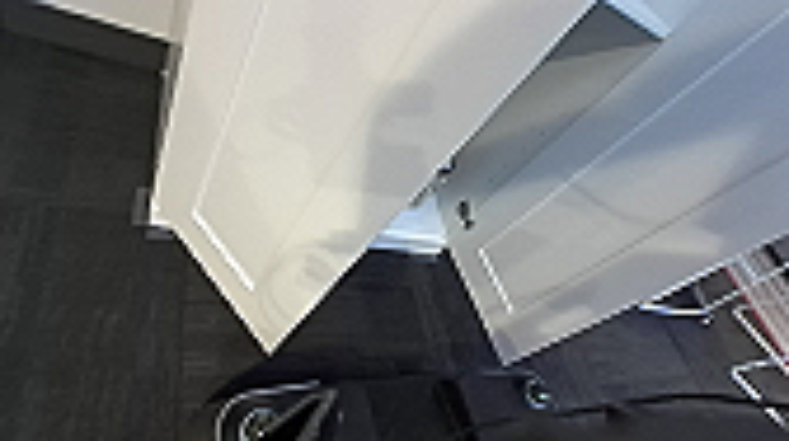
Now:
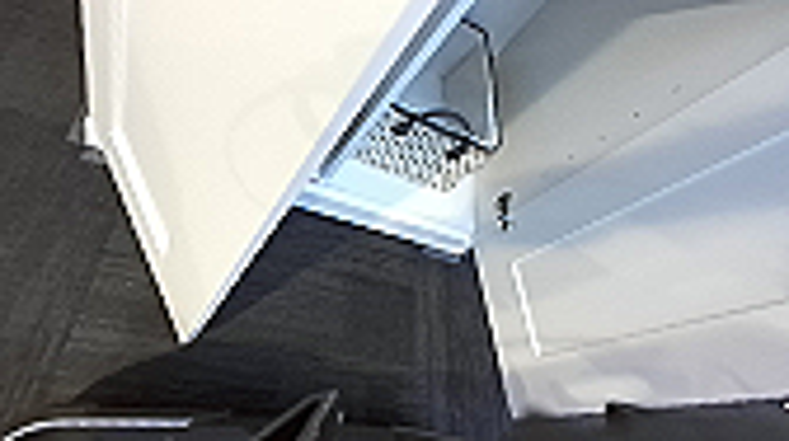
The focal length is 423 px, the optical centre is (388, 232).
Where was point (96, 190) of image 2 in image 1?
[167, 257]
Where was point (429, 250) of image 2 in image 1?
[414, 257]
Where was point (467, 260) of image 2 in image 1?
[444, 258]
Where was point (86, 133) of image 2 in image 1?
[150, 217]
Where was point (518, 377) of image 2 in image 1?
[503, 333]
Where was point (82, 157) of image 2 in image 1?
[148, 235]
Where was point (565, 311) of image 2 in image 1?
[526, 275]
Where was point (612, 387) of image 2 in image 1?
[570, 317]
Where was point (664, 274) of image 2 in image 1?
[584, 233]
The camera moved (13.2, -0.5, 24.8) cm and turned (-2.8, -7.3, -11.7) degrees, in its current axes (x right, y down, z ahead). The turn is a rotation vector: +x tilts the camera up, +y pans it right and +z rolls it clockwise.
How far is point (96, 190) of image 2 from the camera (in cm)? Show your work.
In image 1: (167, 257)
Lens distortion: small
With the camera's turn undone = (167, 257) rotated by (2.8, 7.3, 11.7) degrees = (233, 198)
Disparity in x = 233 − 96 = 137 px
Pixels from centre = 233 − 388 = -155 px
Depth = (focal length × move right − pixels from centre × move ahead) ÷ disparity = (423 × 13.2 − (-155) × 24.8) ÷ 137 = (5583.6 − (-3844)) ÷ 137 = 9427.6 ÷ 137 = 68.8 cm
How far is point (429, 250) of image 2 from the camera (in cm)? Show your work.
In image 1: (414, 257)
Lens distortion: small
With the camera's turn undone = (414, 257) rotated by (2.8, 7.3, 11.7) degrees = (465, 247)
Disparity in x = 465 − 429 = 36 px
Pixels from centre = 465 − 388 = 77 px
Depth = (focal length × move right − pixels from centre × move ahead) ÷ disparity = (423 × 13.2 − 77 × 24.8) ÷ 36 = (5583.6 − 1909.6) ÷ 36 = 3674 ÷ 36 = 102.1 cm
